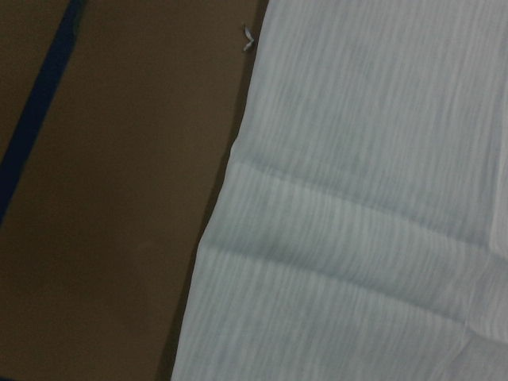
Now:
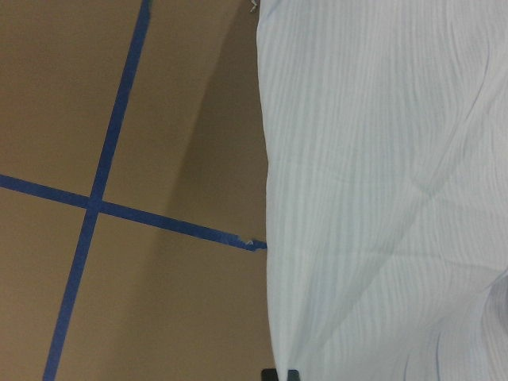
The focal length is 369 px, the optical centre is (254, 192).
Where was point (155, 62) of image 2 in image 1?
[77, 116]
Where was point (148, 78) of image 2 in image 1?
[61, 142]
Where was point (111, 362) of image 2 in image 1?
out of view
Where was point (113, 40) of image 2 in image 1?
[2, 74]
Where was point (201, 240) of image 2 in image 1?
out of view
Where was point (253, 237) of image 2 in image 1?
out of view
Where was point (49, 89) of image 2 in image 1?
out of view
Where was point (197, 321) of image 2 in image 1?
out of view
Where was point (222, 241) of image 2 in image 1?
out of view
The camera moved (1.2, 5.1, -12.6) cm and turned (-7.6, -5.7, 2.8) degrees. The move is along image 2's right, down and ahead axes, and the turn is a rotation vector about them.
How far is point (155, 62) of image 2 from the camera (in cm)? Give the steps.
Same point in image 1: (77, 116)
Lens distortion: small
Corrected for the turn = (77, 116) rotated by (7.6, 5.7, -2.8) degrees = (110, 76)
Disparity in x = 110 - 155 = -45 px
Pixels from centre = 110 - 254 = -144 px
Depth = (focal length · move right - pixels from centre · move ahead) / disparity = (369 · 1.2 - (-144) · (-12.6)) / (-45) = (442.8 - 1814.4) / (-45) = -1371.6 / (-45) = 30.5 cm
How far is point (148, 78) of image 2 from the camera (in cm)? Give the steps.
Same point in image 1: (61, 142)
Lens distortion: small
Corrected for the turn = (61, 142) rotated by (7.6, 5.7, -2.8) degrees = (98, 103)
Disparity in x = 98 - 148 = -50 px
Pixels from centre = 98 - 254 = -156 px
Depth = (focal length · move right - pixels from centre · move ahead) / disparity = (369 · 1.2 - (-156) · (-12.6)) / (-50) = (442.8 - 1965.6) / (-50) = -1522.8 / (-50) = 30.5 cm
